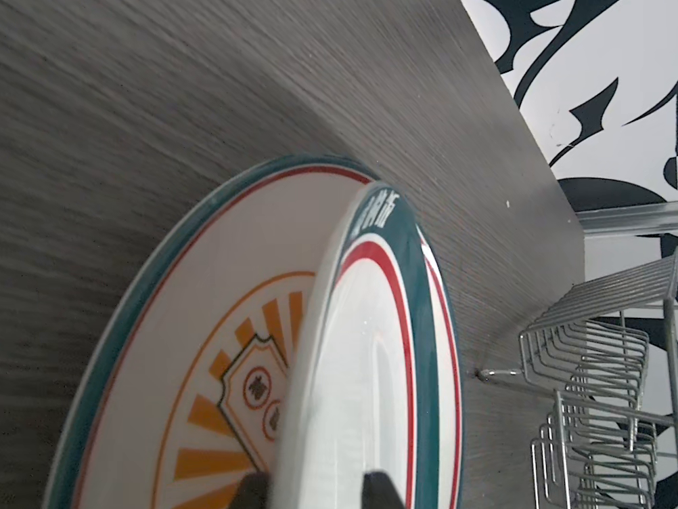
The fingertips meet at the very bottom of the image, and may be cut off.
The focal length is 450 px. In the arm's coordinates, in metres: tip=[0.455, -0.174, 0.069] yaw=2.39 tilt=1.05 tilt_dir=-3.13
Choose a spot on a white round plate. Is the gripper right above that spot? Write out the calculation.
White round plate: pixel (172, 422)
Where the gripper would land: (183, 468)
Gap right in the picture ≈ -0.005 m
Gap up in the picture ≈ 0.011 m
Picture right, in the arm's axes = (cos(yaw), sin(yaw)) = (cos(2.39), sin(2.39)) = (-0.731, 0.683)
Picture up, in the arm's axes = (-sin(yaw), cos(yaw)) = (-0.683, -0.731)
Move = gap right × picture right + gap up × picture up = -0.005 × (-0.731, 0.683) + 0.011 × (-0.683, -0.731) = (-0.004, -0.011) m
Goal = tip + move = (0.455, -0.174) + (-0.004, -0.011) = (0.451, -0.185) m
Length of the move = √((-0.004)² + (-0.011)²) = 0.012 m
Lined up (within 0.02 m)? 0.012 < 0.02, so yes
